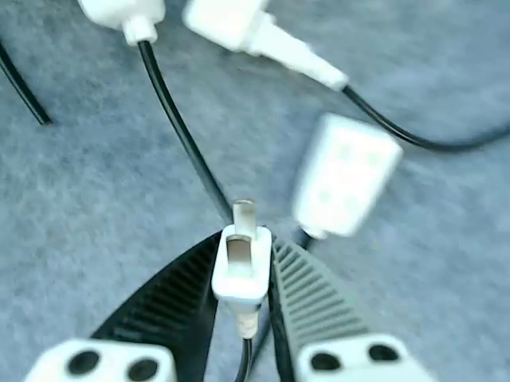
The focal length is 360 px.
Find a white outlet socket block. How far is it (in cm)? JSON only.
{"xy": [344, 176], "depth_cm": 14.6}
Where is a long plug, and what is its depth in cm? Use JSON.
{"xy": [255, 36], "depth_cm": 11.8}
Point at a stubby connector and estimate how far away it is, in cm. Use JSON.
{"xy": [123, 12], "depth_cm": 11.7}
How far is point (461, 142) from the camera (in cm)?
16.0
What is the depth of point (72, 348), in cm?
7.3
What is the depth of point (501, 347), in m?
0.211
